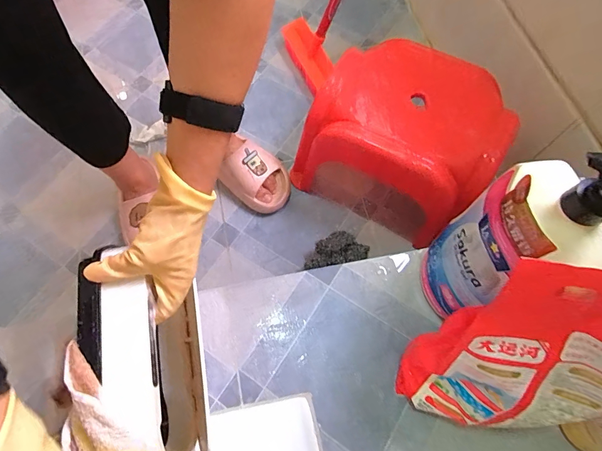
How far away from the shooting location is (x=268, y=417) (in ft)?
1.560

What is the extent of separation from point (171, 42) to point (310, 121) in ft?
1.340

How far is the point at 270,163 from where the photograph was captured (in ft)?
2.482

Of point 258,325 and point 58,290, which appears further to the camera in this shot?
point 58,290

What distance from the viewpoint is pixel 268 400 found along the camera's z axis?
48.1cm

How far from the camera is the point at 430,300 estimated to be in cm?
54.6

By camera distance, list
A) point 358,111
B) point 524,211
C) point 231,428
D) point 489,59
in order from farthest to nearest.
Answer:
1. point 489,59
2. point 358,111
3. point 231,428
4. point 524,211

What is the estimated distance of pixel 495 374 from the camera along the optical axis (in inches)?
14.45

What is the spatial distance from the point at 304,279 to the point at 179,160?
0.299 metres

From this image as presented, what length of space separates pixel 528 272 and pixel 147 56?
1.103 m

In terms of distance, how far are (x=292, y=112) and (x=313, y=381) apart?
62.9 cm

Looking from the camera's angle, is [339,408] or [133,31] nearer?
[339,408]

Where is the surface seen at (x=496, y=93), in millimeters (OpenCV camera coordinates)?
(342, -232, 667)

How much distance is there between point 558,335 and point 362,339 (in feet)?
0.775

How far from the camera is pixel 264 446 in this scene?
465 mm

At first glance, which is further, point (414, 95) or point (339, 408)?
point (414, 95)

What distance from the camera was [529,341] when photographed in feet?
1.156

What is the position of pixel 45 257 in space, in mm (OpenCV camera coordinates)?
(-527, 66, 712)

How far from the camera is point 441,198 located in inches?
23.43

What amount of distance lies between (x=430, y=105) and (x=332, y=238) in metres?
0.290

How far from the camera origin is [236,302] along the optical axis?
0.532 meters

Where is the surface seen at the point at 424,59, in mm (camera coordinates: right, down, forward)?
(222, -300, 677)

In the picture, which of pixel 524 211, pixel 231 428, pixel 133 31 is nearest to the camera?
pixel 524 211
